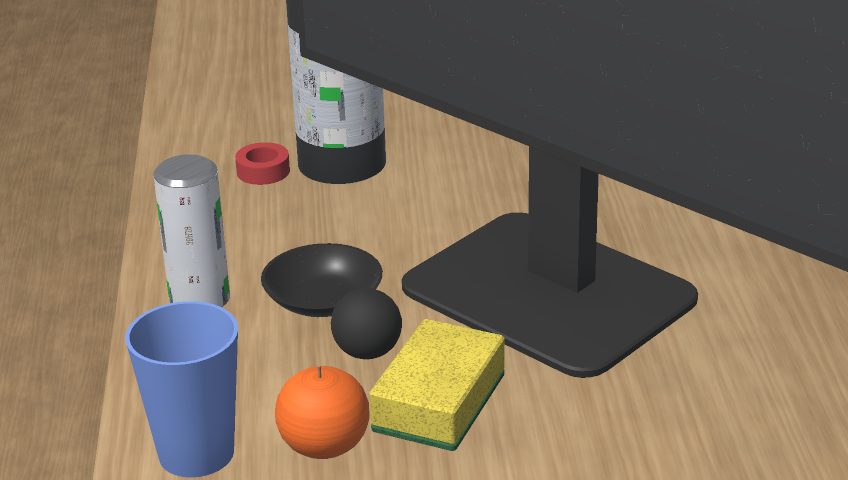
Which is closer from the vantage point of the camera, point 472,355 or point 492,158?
point 472,355

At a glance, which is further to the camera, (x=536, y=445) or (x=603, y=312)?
(x=603, y=312)

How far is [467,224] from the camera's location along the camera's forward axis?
1577mm

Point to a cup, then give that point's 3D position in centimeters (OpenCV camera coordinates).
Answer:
[189, 388], at (-16.9, 10.7, 121.7)

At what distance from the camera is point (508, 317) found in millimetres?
1426

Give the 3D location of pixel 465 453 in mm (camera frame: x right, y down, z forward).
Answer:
(32, 163, 1288)

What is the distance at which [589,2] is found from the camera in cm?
129.8

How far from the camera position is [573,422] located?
1.317 metres

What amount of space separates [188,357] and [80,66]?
8.614 feet

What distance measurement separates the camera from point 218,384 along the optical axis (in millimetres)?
1229

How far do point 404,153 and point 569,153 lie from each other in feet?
1.143

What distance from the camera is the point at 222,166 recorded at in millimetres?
1686

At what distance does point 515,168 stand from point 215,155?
11.94 inches

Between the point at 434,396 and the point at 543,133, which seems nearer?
the point at 434,396

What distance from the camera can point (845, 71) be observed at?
3.814 feet

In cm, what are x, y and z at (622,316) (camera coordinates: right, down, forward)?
(16.7, 6.4, 142.3)

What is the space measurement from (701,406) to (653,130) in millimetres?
221

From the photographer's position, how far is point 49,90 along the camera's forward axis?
12.141 feet
